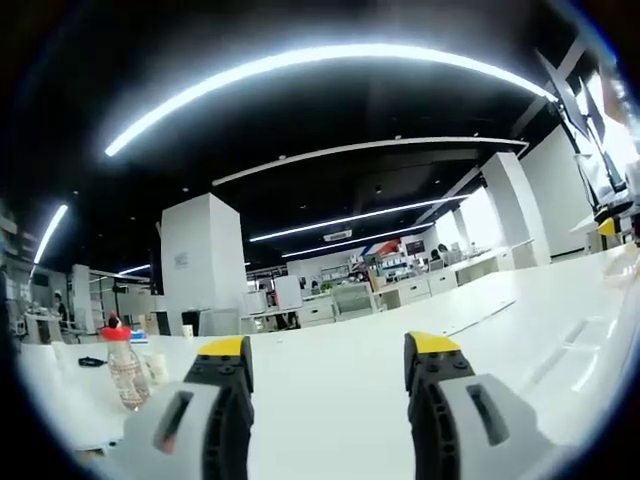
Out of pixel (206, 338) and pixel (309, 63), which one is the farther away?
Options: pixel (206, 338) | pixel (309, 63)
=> pixel (309, 63)
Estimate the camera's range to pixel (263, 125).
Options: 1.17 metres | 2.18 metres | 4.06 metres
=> 2.18 metres
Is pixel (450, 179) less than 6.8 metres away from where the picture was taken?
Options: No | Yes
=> Yes
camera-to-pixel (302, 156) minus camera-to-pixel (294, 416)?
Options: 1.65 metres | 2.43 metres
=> 2.43 metres
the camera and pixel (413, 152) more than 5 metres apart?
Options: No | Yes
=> No
